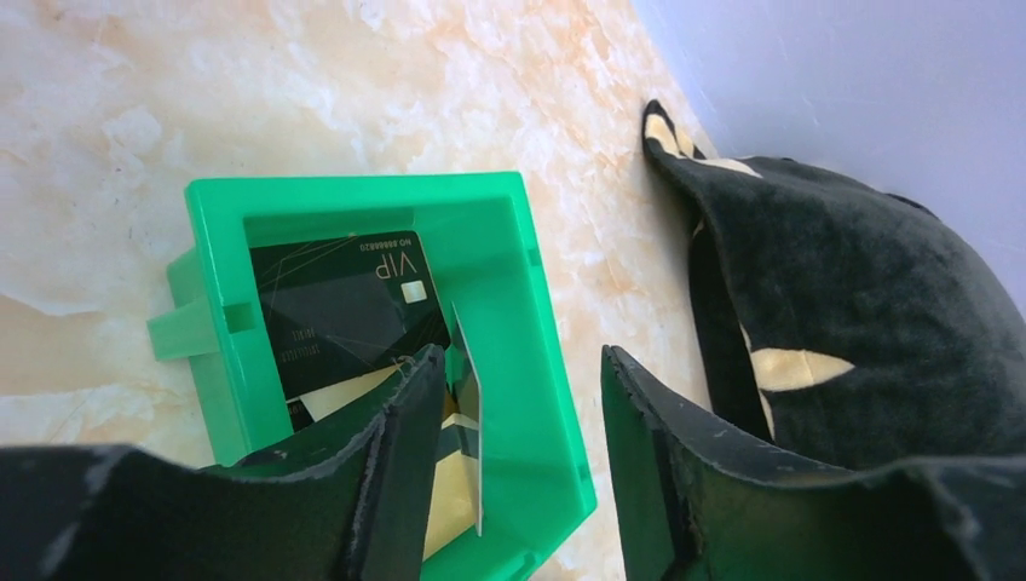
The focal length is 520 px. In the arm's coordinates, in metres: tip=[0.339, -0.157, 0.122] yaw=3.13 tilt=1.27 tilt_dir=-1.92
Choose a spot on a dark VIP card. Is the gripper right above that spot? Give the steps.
Dark VIP card: at (351, 308)
Spot straight below the gripper: (335, 380)
Offset right in the image ≈ -0.012 m (measured in the arm's xy plane; from this camera angle, the point appears right of the landing spot)
Offset up in the image ≈ 0.025 m
Image right, in the arm's axes = (cos(yaw), sin(yaw)) = (cos(3.13), sin(3.13)) = (-1.000, 0.012)
Image up, in the arm's axes = (-sin(yaw), cos(yaw)) = (-0.012, -1.000)
Move = offset right · image right + offset up · image up = -0.012 · (-1.000, 0.012) + 0.025 · (-0.012, -1.000) = (0.012, -0.025) m
Goal = tip + move = (0.339, -0.157) + (0.012, -0.025) = (0.351, -0.182) m
Distance to move = √(0.012² + (-0.025)²) = 0.028 m
Lined up (within 0.02 m)? 0.028 ≥ 0.02, so no
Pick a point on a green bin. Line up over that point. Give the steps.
Green bin: at (525, 363)
Spot straight below the gripper: (335, 380)
Offset right in the image ≈ 0.048 m
Offset up in the image ≈ 0.007 m
Image right, in the arm's axes = (cos(yaw), sin(yaw)) = (cos(3.13), sin(3.13)) = (-1.000, 0.012)
Image up, in the arm's axes = (-sin(yaw), cos(yaw)) = (-0.012, -1.000)
Move = offset right · image right + offset up · image up = 0.048 · (-1.000, 0.012) + 0.007 · (-0.012, -1.000) = (-0.048, -0.006) m
Goal = tip + move = (0.339, -0.157) + (-0.048, -0.006) = (0.291, -0.163) m
Distance to move = √((-0.048)² + (-0.006)²) = 0.048 m
Already lined up (within 0.02 m)? 0.048 ≥ 0.02, so no
